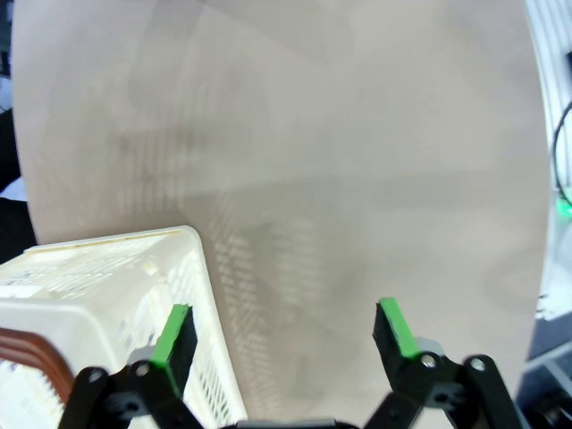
Tell which is farther away: the spot at (175, 340) or the spot at (294, 299).
the spot at (294, 299)

Where along the depth axis is the spot at (295, 381), counting from the camera? Answer in cm.
roughly 33.7 centimeters

Measure how far the spot at (295, 381) and the spot at (175, 340) are from each other. Answer in cm.
roughly 27.2 centimeters

What depth would a depth sensor at the camera report for the spot at (33, 118)? Answer in cm.
roughly 28.5 centimeters

what depth is the spot at (257, 232) at
Answer in cm.
roughly 29.8 centimeters

How much distance separates the camera from the spot at (422, 209)? Answer in cm.
roughly 28.0 centimeters

distance from camera to the spot at (58, 162)? Answer in cm.
roughly 29.6 centimeters

